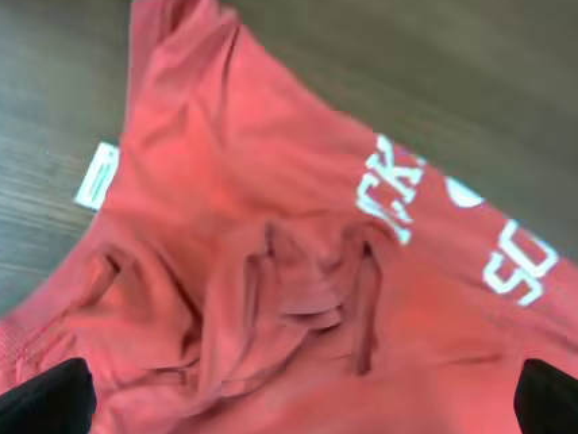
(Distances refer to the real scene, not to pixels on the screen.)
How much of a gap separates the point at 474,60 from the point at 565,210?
142 millimetres

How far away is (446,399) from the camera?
274mm

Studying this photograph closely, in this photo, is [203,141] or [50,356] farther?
[203,141]

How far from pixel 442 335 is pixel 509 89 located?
0.21m

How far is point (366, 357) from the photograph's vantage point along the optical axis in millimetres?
259

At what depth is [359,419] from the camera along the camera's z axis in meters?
0.25

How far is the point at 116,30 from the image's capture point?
0.794 ft

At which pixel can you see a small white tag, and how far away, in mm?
(96, 175), 225 mm

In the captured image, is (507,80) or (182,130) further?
(507,80)

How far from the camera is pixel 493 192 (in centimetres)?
32.0

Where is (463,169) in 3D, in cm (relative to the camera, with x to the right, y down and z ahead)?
(12.7, -3.4, 31.3)

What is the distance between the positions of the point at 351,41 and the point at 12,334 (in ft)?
0.85

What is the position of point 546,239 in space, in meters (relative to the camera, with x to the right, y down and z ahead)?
(0.201, 0.018, 0.331)

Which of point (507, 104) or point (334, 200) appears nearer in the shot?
point (334, 200)

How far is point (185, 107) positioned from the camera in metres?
0.25

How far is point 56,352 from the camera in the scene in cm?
20.5

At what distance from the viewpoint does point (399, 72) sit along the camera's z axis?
30.7cm

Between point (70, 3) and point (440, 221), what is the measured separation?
0.26m
